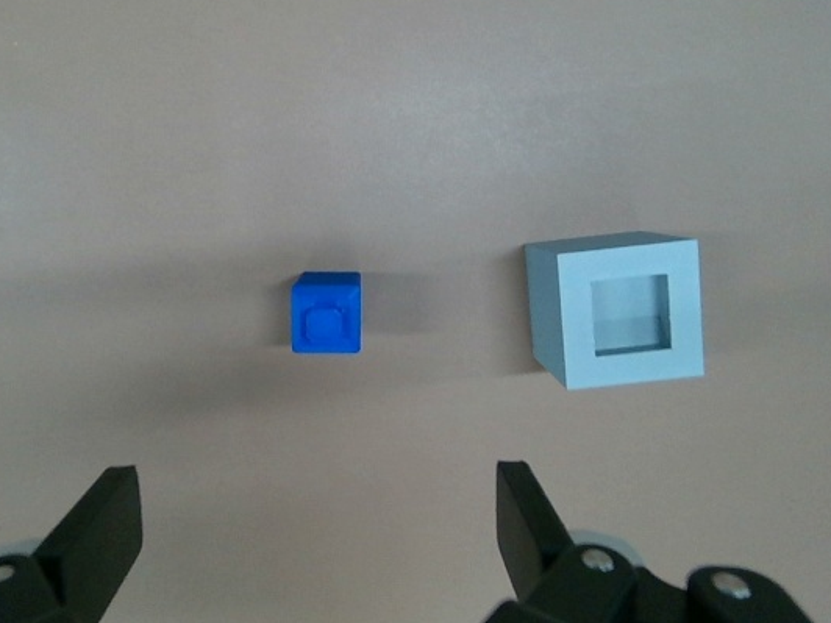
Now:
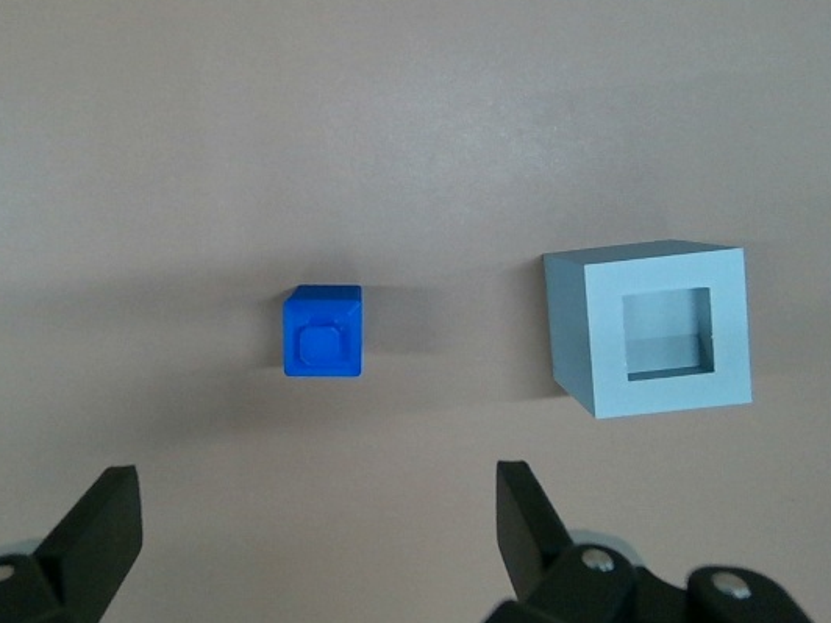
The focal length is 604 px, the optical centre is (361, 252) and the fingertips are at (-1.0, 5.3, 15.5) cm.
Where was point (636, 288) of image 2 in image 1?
[603, 274]
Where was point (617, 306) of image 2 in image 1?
[587, 291]
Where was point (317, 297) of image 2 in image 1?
[321, 283]
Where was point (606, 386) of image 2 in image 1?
[576, 361]
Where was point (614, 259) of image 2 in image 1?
[583, 249]
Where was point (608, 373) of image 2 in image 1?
[578, 350]
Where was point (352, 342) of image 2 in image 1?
[352, 323]
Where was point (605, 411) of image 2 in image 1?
[575, 383]
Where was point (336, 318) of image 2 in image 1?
[338, 301]
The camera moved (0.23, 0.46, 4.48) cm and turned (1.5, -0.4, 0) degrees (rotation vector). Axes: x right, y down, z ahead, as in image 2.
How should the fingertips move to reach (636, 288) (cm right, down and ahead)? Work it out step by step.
In image 1: (603, 274)
Lens distortion: small
Corrected for the turn = (603, 274) rotated by (-1.5, 0.4, 0) degrees = (608, 290)
Parallax in x = 608 - 636 = -28 px
Pixels from centre = 608 - 361 = 247 px
Depth = (focal length · move right - pixels from centre · move ahead) / parallax = (604 · 0.23 - 247 · 4.48) / (-28) = (138.92 - 1106.56) / (-28) = -967.64 / (-28) = 34.6 cm
Right of the camera = (x - centre x) · depth / focal length = (636 - 361) · 34.6 / 604 = 15.8 cm
Down from the camera = (y - centre y) · depth / focal length = (288 - 252) · 34.6 / 604 = 2.1 cm
From the fingertips = (right, down, depth) - fingertips = (15.8, 2.1, 34.6) - (-1.0, 5.3, 15.5) = (16.8, -3.2, 19.1) cm
Between the fingers? no
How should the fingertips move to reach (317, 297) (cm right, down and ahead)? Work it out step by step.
In image 1: (321, 283)
Lens distortion: small
Corrected for the turn = (321, 283) rotated by (-1.5, 0.4, 0) degrees = (325, 299)
Parallax in x = 325 - 317 = 8 px, too small to triangulate
Depth by eye ≈ 36.8 cm
Right of the camera = (x - centre x) · depth / focal length = (317 - 361) · 36.8 / 604 = -2.7 cm
Down from the camera = (y - centre y) · depth / focal length = (297 - 252) · 36.8 / 604 = 2.7 cm
From the fingertips = (right, down, depth) - fingertips = (-2.7, 2.7, 36.8) - (-1.0, 5.3, 15.5) = (-1.7, -2.6, 21.3) cm
Between the fingers? no
